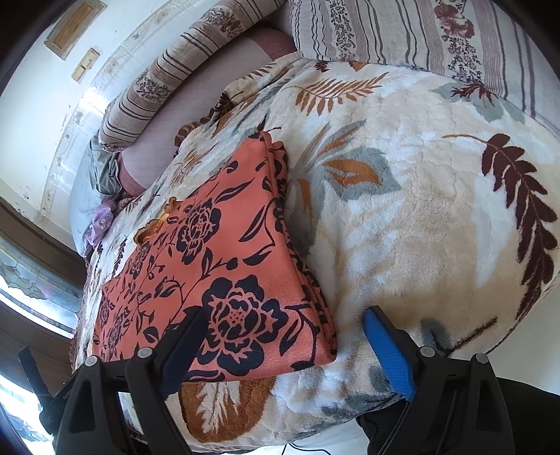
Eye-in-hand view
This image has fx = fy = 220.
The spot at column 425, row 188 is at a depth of 0.12m.
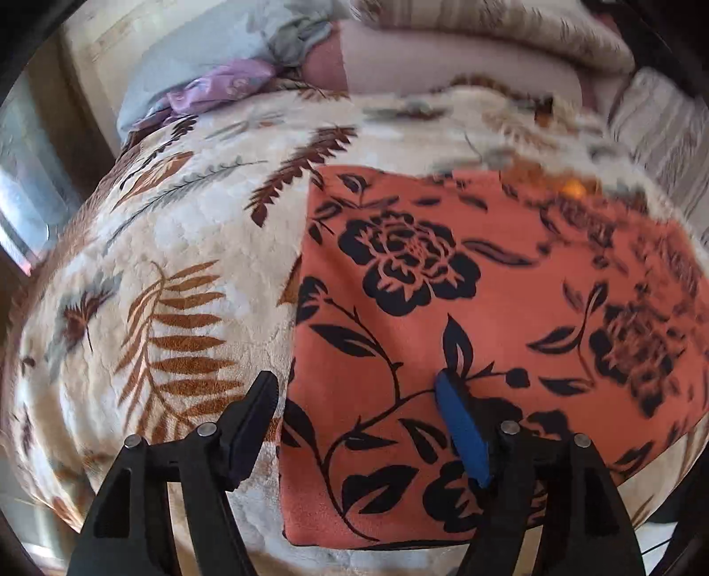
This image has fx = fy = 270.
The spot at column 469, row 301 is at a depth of 0.12m.
